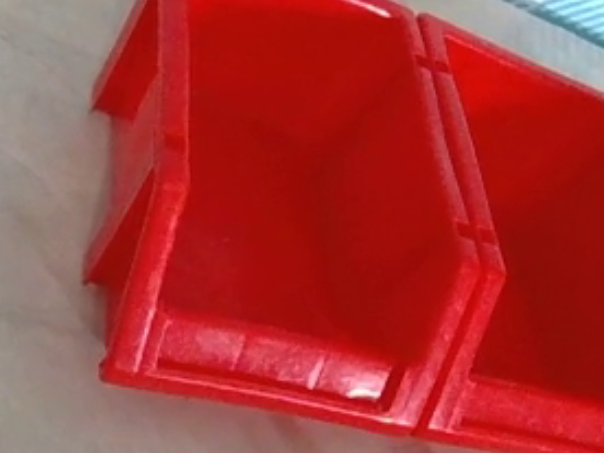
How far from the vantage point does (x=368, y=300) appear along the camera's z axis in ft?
1.132

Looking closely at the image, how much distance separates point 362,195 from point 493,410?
0.339 ft

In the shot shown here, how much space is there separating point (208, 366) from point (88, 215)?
0.091 meters

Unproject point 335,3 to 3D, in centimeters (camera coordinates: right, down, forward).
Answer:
(1.3, -9.0, 37.2)

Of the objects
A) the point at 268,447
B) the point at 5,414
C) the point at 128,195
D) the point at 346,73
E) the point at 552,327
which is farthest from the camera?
the point at 552,327

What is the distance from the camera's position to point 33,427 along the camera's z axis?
26.7 cm

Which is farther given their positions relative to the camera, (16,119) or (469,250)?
(16,119)

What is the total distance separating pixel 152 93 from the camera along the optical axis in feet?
1.031

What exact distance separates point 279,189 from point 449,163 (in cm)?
8.8

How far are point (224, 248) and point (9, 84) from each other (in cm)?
11.1

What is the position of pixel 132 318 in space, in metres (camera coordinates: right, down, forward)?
(-0.052, 0.028, 0.259)

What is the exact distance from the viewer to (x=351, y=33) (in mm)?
382

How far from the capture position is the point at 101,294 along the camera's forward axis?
314 mm

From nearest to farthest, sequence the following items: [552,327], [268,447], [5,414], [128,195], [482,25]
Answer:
[5,414]
[128,195]
[268,447]
[552,327]
[482,25]

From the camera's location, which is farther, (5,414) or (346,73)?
(346,73)

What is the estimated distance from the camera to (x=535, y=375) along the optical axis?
417mm

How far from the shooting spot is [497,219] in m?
0.473

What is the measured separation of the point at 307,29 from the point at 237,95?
44 millimetres

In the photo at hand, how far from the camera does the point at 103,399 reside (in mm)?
287

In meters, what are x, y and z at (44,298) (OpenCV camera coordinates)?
(-0.092, 0.025, 0.299)

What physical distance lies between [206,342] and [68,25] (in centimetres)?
18.9

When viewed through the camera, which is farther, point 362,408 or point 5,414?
point 362,408

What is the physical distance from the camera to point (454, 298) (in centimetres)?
30.5
